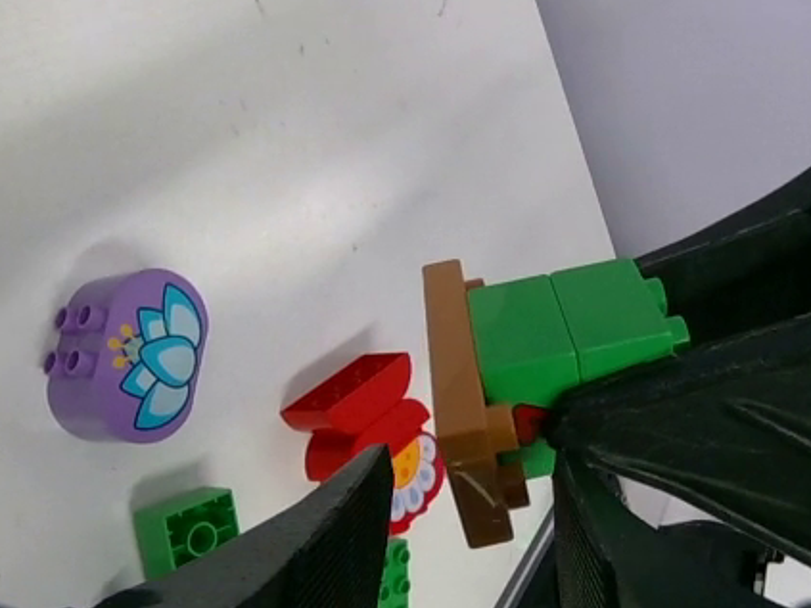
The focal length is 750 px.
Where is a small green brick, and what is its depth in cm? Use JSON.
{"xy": [524, 346], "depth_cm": 15.1}
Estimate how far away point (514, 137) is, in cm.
52.7
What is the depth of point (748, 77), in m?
0.559
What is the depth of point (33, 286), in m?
0.262
